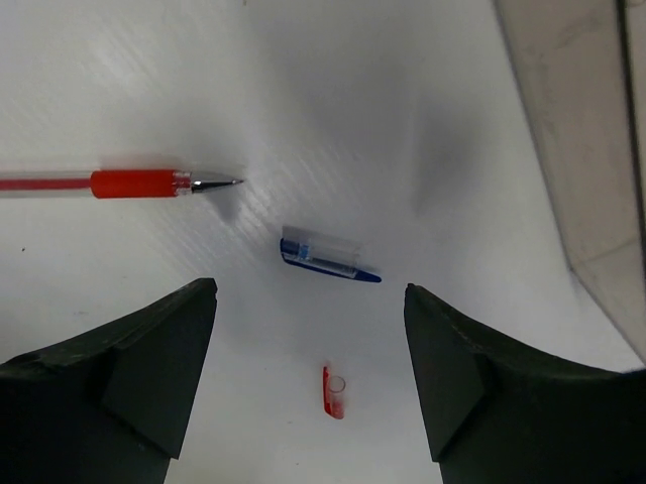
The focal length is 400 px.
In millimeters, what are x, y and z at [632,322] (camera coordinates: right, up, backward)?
(154, -38, -195)

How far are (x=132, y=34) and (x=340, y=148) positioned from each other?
77 mm

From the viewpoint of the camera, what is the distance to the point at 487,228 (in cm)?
17.4

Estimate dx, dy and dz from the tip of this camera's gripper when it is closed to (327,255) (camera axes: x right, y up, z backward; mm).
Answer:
(8, 12, -30)

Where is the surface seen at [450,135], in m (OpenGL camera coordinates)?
(0.048, 0.041, -0.147)

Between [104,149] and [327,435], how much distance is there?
22.9 centimetres

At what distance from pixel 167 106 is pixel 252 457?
10.12 inches

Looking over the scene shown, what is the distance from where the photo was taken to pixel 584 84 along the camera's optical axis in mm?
137

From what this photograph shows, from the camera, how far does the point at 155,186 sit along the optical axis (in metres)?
0.15

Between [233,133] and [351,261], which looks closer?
[233,133]

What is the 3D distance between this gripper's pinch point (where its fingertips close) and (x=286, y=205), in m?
0.04

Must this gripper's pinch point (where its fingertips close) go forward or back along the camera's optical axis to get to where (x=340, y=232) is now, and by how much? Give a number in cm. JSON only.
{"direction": "forward", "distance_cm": 2.2}

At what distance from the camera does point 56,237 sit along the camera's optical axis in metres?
0.17

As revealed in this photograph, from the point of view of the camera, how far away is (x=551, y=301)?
204 mm

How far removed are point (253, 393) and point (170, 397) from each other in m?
0.14

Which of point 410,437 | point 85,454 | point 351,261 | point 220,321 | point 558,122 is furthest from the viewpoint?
point 410,437

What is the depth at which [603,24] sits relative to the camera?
12.6cm

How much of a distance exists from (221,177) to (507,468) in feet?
0.42

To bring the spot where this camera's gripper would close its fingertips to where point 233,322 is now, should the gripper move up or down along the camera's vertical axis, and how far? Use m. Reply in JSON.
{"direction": "down", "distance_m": 0.022}

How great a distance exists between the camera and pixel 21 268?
17.6 centimetres

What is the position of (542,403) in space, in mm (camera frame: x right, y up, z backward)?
(30, -22, -54)

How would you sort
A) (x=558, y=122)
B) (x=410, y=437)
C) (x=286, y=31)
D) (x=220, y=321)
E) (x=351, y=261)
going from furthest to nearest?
(x=410, y=437) > (x=220, y=321) > (x=351, y=261) > (x=558, y=122) > (x=286, y=31)

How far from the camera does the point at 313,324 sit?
206mm

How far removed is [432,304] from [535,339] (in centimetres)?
14.4

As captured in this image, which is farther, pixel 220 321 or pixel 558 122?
pixel 220 321

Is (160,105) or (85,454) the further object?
(160,105)

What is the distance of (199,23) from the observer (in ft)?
0.40
